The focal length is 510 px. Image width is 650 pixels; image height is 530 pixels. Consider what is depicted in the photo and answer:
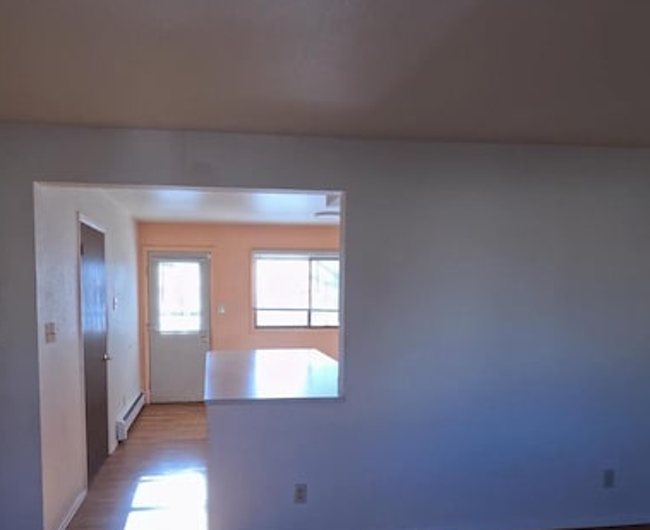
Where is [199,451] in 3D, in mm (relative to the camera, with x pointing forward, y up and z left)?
(4392, -1688, 1124)

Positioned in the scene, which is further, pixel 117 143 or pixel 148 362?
pixel 148 362

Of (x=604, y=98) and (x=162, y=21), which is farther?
(x=604, y=98)

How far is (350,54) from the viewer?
1916mm

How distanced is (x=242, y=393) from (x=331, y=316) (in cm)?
423

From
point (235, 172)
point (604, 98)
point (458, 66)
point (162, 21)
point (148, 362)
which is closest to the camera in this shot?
point (162, 21)

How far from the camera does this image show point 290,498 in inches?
109

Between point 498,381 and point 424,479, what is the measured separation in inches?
28.5

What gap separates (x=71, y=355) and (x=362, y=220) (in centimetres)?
208

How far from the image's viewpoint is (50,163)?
8.75 feet

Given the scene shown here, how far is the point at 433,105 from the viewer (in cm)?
244

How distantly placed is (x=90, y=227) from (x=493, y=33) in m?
3.20

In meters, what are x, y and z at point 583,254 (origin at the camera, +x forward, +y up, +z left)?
(3.13, 0.04, -1.53)

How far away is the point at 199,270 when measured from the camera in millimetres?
6691

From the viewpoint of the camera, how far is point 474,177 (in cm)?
305

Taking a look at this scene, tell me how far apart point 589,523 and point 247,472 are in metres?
2.15

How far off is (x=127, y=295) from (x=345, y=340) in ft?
11.4

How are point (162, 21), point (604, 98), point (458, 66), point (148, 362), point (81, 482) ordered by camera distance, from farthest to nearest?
point (148, 362)
point (81, 482)
point (604, 98)
point (458, 66)
point (162, 21)

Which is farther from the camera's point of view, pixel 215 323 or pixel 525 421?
pixel 215 323

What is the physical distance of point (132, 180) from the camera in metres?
2.72

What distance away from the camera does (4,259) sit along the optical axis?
8.56 feet

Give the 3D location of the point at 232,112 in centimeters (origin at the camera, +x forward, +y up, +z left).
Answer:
(249, 70, 44)

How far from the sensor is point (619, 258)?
317 centimetres
